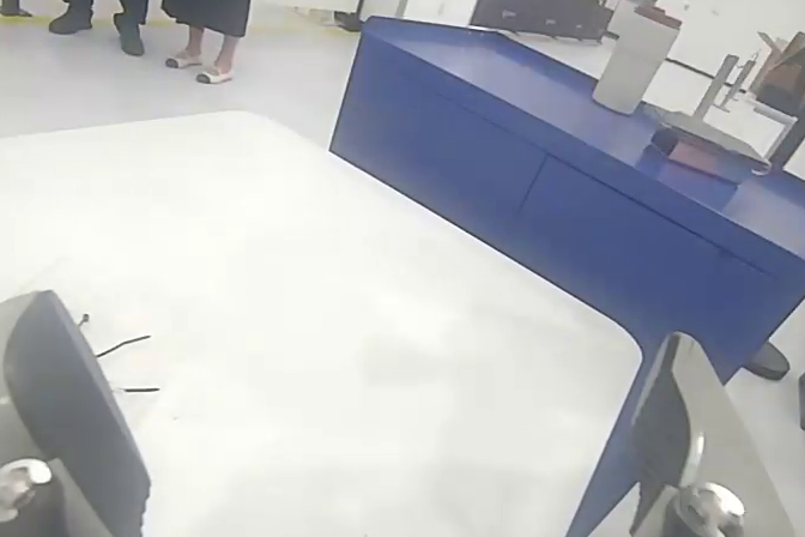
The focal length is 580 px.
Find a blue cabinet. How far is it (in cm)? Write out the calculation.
Position in the image: (567, 182)
Edge pixels: (347, 90), (795, 307)
Size in pixels = √((795 - 347)² + (307 - 90)²) = 498 px
Actual size ≈ 60.7 cm
Depth = focal length × actual size / size in pixels = 580 × 60.7 / 498 = 70.7 cm
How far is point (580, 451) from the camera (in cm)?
43.7
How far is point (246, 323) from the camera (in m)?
0.442
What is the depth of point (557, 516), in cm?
38.1
